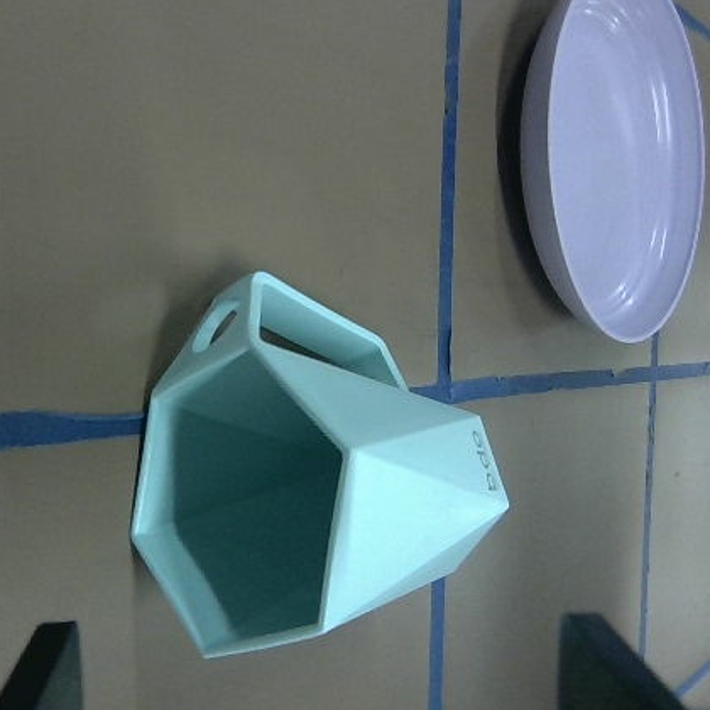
The lavender plate at (x=622, y=149) is located 39.4 centimeters from the end effector's fingertips.
